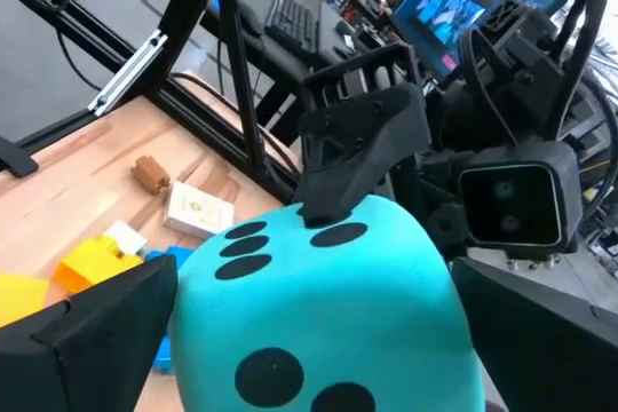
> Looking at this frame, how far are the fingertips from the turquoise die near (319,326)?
Something like 2.3 cm.
